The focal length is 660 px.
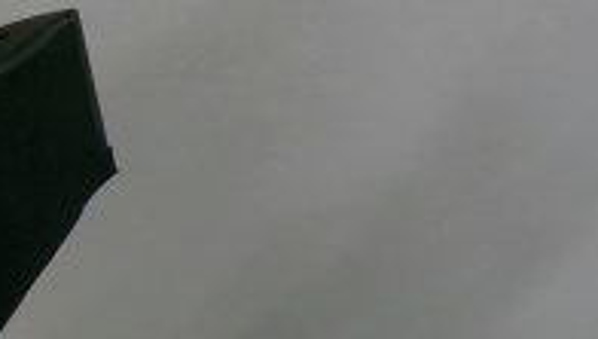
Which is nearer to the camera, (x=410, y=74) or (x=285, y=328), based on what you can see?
(x=285, y=328)

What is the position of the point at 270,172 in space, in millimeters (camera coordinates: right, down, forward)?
(-7, 0, 176)

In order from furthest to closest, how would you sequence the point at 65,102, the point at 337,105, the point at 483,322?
the point at 337,105 → the point at 483,322 → the point at 65,102

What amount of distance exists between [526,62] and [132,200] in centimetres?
11.3

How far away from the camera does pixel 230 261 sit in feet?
0.550

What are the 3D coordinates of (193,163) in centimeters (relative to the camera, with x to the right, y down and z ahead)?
(-2.7, -0.2, 17.8)

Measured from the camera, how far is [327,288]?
16.3 centimetres

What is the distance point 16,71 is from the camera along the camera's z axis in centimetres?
7.8

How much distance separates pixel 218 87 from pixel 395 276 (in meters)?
0.071

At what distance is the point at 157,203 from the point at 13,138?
9.7 cm

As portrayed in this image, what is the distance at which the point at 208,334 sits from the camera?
162mm

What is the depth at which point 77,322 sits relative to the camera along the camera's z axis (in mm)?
166

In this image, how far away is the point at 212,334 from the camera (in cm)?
16.2

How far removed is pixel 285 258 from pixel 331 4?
77 mm

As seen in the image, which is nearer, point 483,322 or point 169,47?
point 483,322

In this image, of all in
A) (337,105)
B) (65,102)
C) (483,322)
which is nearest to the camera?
(65,102)

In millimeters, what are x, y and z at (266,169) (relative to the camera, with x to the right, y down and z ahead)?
(-8, 0, 176)

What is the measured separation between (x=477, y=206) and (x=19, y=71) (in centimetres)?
11.9

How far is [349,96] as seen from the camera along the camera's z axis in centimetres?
18.2

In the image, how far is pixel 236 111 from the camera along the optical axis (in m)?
0.183

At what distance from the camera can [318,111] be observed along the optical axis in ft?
0.595

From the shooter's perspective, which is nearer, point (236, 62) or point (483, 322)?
point (483, 322)

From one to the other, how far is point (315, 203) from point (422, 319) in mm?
39
